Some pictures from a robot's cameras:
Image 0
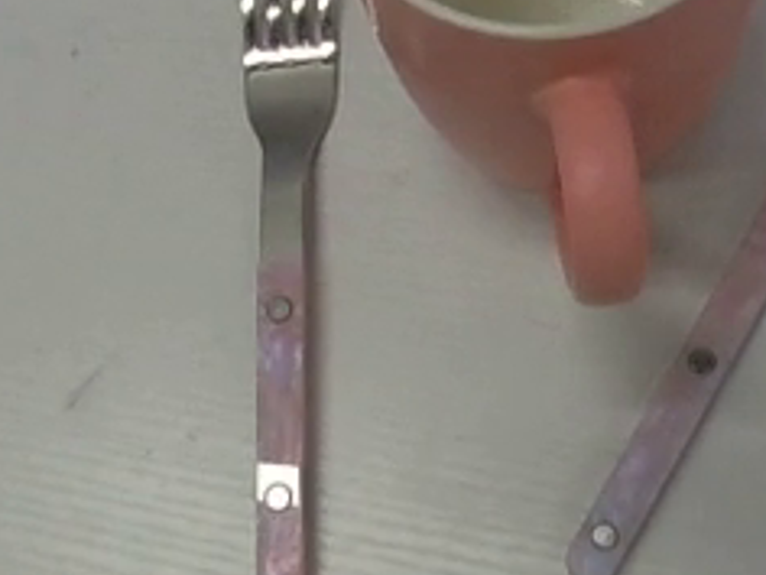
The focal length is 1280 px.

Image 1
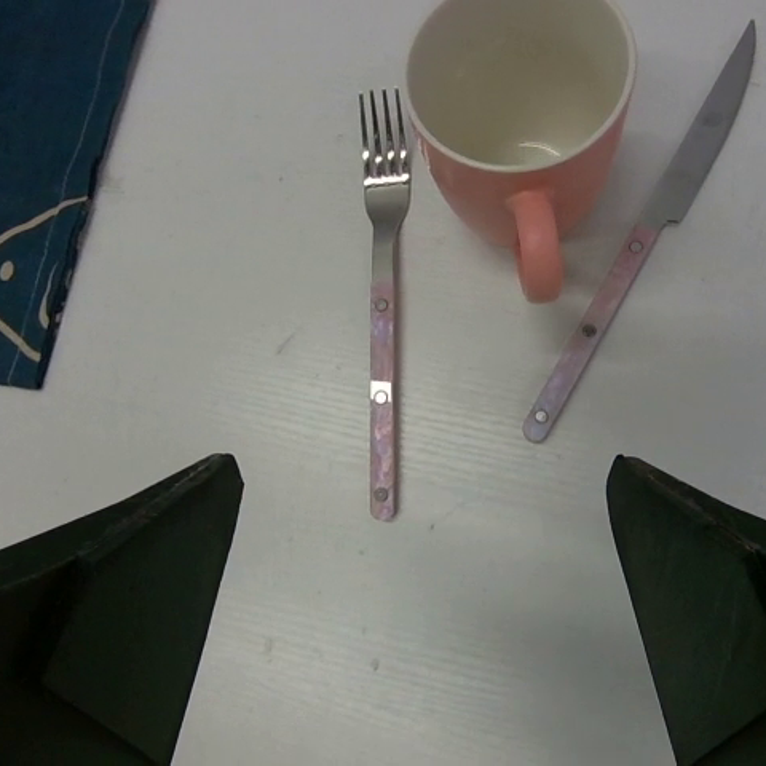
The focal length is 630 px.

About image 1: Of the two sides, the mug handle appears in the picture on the right.
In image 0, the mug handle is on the right.
